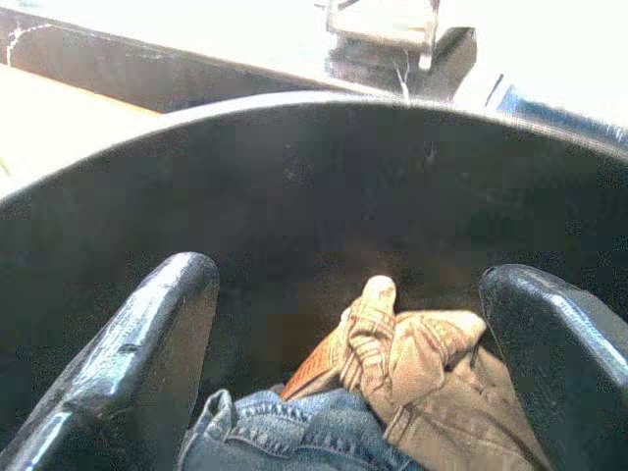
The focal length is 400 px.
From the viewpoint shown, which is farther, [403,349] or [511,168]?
[403,349]

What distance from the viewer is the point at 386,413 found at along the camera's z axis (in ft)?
0.90

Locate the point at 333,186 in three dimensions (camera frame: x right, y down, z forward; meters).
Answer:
(0.009, -0.027, 0.224)

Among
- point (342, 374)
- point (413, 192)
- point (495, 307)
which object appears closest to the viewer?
point (495, 307)

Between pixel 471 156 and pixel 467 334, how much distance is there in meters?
0.14

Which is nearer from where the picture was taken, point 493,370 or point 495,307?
point 495,307

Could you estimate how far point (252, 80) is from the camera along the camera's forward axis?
1.821 ft

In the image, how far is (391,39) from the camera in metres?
0.51

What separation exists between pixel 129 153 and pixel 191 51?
1.582 ft

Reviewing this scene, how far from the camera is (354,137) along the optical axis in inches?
7.76

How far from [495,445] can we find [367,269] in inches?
5.32

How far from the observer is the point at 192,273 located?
0.275 ft

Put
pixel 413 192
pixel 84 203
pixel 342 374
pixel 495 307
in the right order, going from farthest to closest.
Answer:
pixel 342 374, pixel 413 192, pixel 84 203, pixel 495 307

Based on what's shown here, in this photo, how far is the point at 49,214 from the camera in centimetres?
15.4

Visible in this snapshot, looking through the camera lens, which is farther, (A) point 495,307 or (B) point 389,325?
(B) point 389,325

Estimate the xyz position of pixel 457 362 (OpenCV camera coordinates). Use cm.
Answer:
(10.2, 9.2, 29.0)

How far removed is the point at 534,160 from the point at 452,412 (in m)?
0.17

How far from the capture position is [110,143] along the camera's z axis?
15.8cm

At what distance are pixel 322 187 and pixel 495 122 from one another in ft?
0.30

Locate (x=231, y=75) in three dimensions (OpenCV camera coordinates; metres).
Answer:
(-0.121, -0.227, 0.567)

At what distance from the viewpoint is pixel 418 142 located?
201mm

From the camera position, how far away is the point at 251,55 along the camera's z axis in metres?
0.56

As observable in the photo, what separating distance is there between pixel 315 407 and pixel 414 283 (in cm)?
12.8
